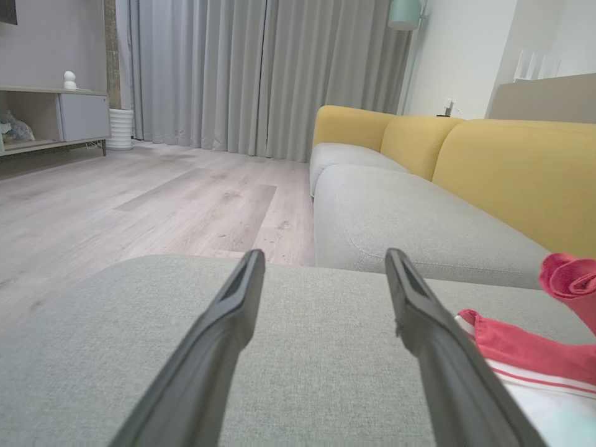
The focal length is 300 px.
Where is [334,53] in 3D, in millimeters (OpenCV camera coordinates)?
(394, -1842, 3302)

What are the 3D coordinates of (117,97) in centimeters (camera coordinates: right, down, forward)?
(-161.4, -112.4, 284.4)

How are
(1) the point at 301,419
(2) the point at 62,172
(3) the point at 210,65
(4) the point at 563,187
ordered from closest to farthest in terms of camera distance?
(1) the point at 301,419 < (4) the point at 563,187 < (2) the point at 62,172 < (3) the point at 210,65

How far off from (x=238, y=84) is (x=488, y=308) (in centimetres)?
357.4

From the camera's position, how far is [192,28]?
127.61 inches

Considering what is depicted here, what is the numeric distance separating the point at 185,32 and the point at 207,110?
769 mm

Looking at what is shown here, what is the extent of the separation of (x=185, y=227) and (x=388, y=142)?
5.828ft

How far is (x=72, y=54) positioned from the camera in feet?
8.20

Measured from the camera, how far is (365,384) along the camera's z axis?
232mm

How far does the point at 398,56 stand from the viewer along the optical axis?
3.30 m

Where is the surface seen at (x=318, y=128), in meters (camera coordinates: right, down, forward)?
(0.193, -0.868, 2.810)

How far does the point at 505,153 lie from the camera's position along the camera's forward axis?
102.1cm

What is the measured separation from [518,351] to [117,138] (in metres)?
3.29

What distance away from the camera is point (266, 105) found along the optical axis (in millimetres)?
3483

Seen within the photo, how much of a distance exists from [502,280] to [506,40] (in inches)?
63.89

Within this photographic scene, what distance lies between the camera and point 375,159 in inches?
77.45

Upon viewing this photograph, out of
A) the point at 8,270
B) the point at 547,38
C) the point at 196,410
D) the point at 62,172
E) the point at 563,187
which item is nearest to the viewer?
the point at 196,410

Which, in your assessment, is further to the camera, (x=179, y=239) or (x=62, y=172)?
(x=62, y=172)

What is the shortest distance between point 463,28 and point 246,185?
1.91 meters

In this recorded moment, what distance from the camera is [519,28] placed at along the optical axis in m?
1.50

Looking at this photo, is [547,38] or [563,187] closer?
[563,187]

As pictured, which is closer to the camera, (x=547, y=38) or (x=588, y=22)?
(x=588, y=22)

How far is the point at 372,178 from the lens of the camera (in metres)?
1.22
